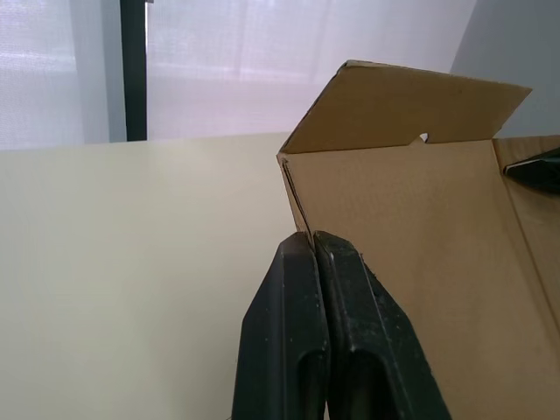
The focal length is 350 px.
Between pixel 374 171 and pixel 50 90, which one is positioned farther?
pixel 50 90

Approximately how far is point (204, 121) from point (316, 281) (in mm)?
662

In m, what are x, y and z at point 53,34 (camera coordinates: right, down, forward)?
(-0.318, -0.245, 0.474)

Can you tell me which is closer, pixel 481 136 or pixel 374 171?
pixel 374 171

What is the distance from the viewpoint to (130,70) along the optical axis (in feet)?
1.777

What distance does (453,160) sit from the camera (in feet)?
0.623

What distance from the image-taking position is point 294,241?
0.088 metres

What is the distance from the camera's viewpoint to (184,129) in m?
0.663

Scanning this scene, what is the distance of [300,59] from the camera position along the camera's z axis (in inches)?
28.91

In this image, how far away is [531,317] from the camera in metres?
0.196

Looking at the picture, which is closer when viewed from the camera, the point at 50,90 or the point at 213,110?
the point at 50,90

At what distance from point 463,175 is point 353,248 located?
14.4 cm

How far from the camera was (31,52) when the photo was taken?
18.47 inches

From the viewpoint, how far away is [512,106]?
195 millimetres

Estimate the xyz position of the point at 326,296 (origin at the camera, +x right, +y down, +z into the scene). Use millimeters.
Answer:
(9, 17, 68)

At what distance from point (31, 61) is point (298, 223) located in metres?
0.557

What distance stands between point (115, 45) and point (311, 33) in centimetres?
38.7

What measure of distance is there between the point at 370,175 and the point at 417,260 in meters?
0.043

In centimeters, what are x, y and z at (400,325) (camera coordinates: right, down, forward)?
(2.1, 2.1, 6.2)

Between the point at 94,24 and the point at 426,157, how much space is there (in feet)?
1.738

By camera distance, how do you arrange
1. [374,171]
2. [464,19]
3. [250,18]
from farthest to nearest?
[464,19], [250,18], [374,171]

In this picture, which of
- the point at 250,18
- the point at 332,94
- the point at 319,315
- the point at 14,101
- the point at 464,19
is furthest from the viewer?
the point at 464,19

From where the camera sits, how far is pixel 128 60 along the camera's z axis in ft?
1.754
